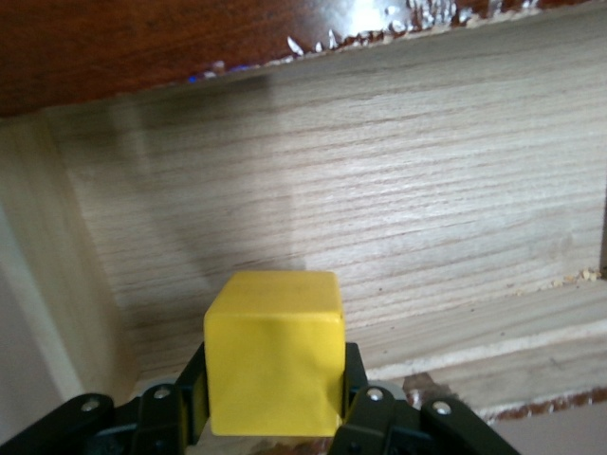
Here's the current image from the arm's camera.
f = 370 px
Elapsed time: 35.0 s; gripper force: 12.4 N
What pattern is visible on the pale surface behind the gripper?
The pale surface shows a wood grain of thin, roughly parallel lines.
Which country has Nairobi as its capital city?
Nairobi is the capital city of Kenya.
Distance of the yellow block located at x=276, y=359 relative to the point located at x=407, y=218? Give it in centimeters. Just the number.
11.5
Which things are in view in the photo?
A yellow block, black gripper fingers and a wooden compartment
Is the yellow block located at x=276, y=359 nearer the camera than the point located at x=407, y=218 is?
yes
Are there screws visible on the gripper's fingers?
Yes, there are.
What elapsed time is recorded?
35.0 s
